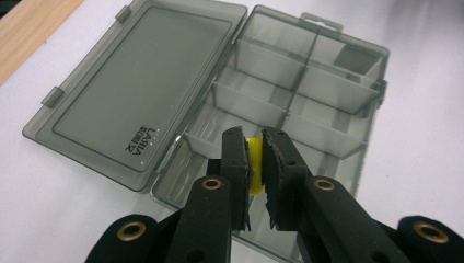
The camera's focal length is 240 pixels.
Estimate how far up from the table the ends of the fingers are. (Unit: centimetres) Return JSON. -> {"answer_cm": 9.9}
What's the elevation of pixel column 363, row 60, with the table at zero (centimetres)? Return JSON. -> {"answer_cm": 3.1}
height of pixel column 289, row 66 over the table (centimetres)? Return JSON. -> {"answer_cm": 3.5}
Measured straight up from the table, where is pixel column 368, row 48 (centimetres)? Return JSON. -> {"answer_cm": 4.3}
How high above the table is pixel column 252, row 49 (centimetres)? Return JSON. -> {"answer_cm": 3.8}
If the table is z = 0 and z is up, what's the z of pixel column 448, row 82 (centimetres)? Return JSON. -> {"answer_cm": 0.0}
